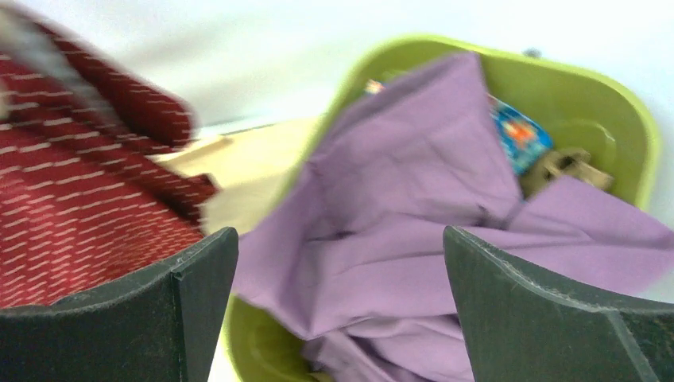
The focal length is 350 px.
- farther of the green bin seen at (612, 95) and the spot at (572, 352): green bin seen at (612, 95)
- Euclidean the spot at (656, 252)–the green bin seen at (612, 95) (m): 0.143
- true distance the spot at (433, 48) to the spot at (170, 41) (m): 0.323
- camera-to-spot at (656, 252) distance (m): 0.226
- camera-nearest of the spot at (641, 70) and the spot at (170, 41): spot at (641, 70)
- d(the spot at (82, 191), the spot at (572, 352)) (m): 0.286
